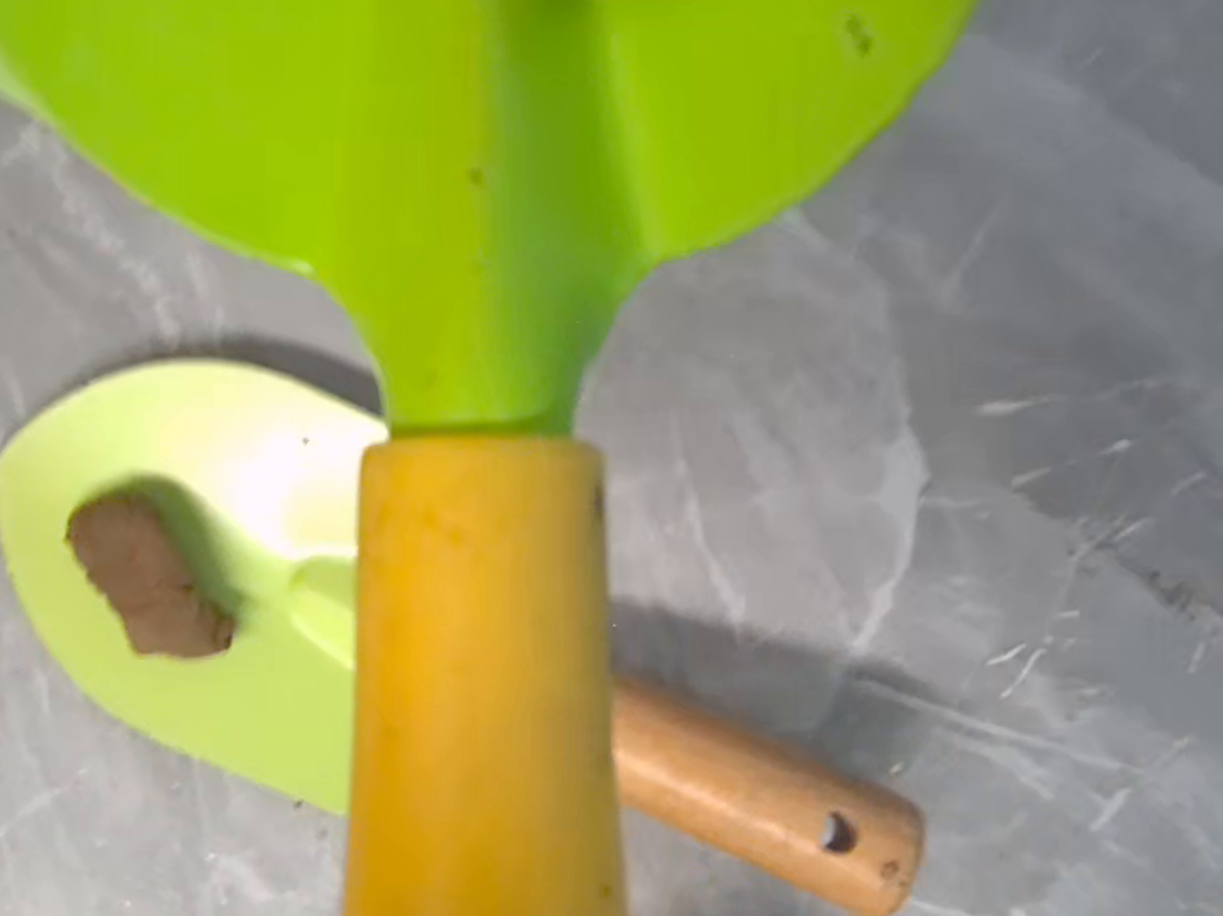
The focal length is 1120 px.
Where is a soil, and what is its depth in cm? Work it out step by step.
Position in the image: (125, 548)
Edges: (91, 502), (199, 656)
Size in pixels = sqrt((199 - 91)**2 + (656 - 502)**2) = 188 px
Actual size ~ 3.5 cm
Distance from the camera = focal length * actual size / size in pixels = 1120 * 3.5 / 188 = 20.9 cm
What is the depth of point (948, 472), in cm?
24.2
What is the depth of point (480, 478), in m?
0.077
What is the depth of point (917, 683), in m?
0.242
